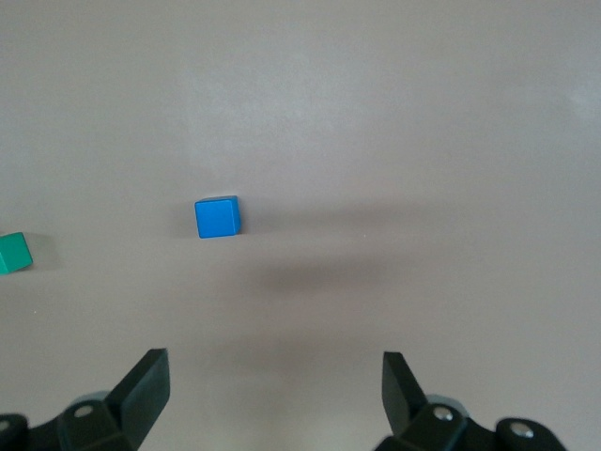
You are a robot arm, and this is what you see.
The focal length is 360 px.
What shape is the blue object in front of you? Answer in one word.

Cube

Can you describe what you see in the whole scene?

I see a plain greyish surface with a blue block left of centre and a green block partly cut off at the left edge. Two black gripper fingers reach in from the bottom of the view, with nothing held between them. Soft shadows and faint reflections of light fall across the surface.

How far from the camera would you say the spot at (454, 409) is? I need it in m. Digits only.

0.106

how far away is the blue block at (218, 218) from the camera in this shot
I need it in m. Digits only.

0.483

